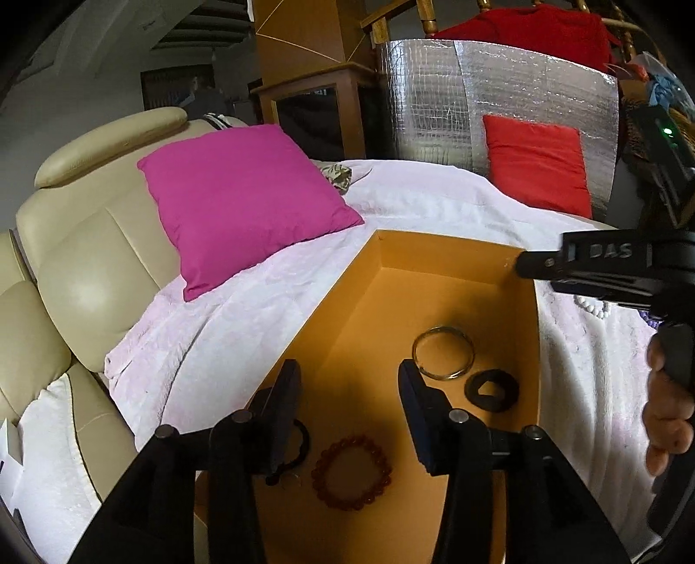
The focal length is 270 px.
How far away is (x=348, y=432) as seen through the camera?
20.5 centimetres

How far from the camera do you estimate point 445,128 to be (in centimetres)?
85.8

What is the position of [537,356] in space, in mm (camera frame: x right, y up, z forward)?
(149, -46, 165)

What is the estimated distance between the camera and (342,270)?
40.4 centimetres

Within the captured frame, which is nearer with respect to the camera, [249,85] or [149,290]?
[149,290]

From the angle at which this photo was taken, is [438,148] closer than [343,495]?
No

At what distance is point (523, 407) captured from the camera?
16.4 cm

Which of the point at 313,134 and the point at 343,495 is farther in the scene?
the point at 313,134

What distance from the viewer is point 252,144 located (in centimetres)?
48.8

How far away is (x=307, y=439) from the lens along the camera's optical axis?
20.2 centimetres

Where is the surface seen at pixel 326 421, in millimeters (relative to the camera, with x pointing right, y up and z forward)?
(-18, -109, 217)

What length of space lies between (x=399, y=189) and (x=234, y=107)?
4551 millimetres

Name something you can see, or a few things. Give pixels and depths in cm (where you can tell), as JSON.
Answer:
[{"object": "amber bead bracelet", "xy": [352, 473]}, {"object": "black ring", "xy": [492, 391]}, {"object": "metal bangle", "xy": [443, 353]}, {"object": "orange box", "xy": [348, 304], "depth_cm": 30.3}]

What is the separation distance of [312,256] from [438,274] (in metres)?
0.224

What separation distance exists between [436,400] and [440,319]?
214mm

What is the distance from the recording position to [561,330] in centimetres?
24.1

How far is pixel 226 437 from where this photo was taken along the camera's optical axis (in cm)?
6.3
